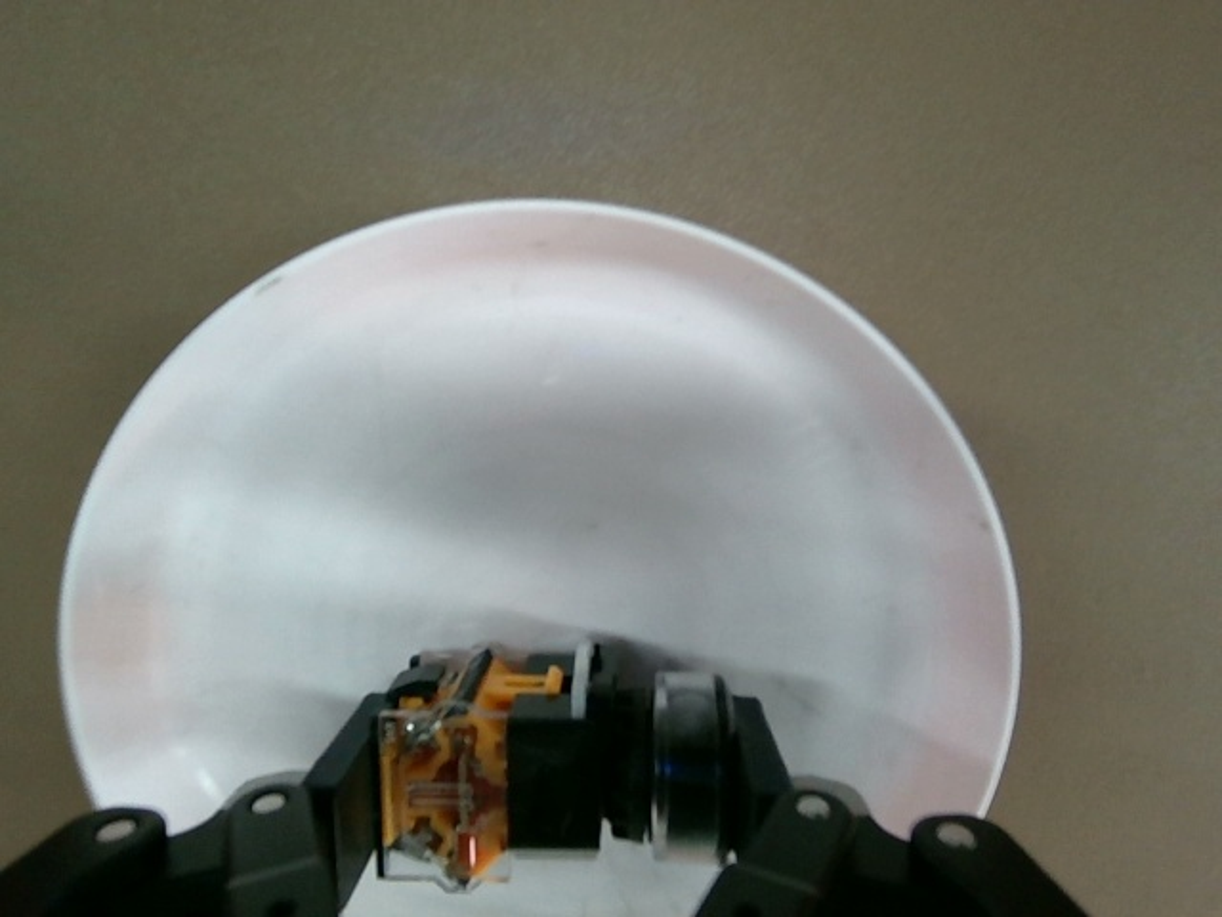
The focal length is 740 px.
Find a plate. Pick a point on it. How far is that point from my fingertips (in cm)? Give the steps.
Where the fingertips would meet: pixel (567, 730), depth ≈ 16.4 cm
Plate: pixel (510, 421), depth ≈ 15.1 cm
Ahead = object depth - fingertip depth = 15.1 - 16.4 = -1.3 cm
Right of the fingertips ≈ -1.1 cm
Down from the fingertips ≈ -6.8 cm
Total distance = √(ahead² + right² + down²) = √((-1.3)² + (-1.1)² + (-6.8)²) = 7.0 cm
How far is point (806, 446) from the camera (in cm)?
15.1
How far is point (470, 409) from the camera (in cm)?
15.0
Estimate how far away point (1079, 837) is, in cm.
17.5
